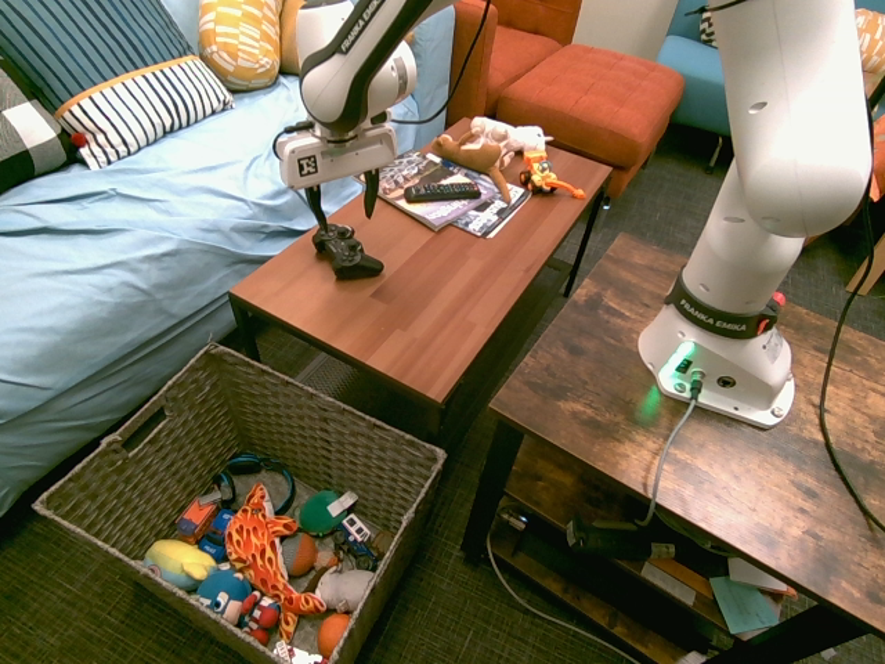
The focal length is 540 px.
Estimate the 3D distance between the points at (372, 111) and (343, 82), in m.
0.062
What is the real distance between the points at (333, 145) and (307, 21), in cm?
17.4
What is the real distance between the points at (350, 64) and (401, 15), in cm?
8.7
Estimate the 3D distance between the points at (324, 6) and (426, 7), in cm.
20.4
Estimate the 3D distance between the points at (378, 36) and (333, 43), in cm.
6.2
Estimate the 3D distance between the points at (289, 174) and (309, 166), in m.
0.033
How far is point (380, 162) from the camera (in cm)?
92.1
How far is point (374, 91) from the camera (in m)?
0.689
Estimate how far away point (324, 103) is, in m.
0.677
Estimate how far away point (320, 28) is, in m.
0.728
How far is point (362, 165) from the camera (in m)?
0.905
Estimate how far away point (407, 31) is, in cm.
61.0
